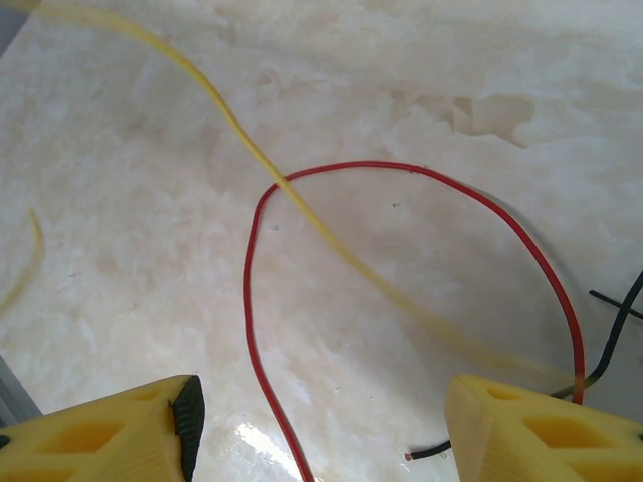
### What's the distance to pixel x=617, y=280 from the camera position (millimeters)? A rough figure will do. Just the number.
156

### Which is closer to the camera if you compare pixel x=331, y=464 and pixel x=258, y=165?
pixel x=331, y=464

### Who is nearer to the camera, pixel x=279, y=455 or pixel x=84, y=178?
pixel x=279, y=455

### delta depth pixel x=262, y=140 vs pixel x=391, y=213 (millimeters)? A rough figure will do. Just the number.
48

### Judging from the image, how far is pixel x=258, y=165 from pixel x=617, y=280 (millimeters)? A rough figure will do. Just the number.
191

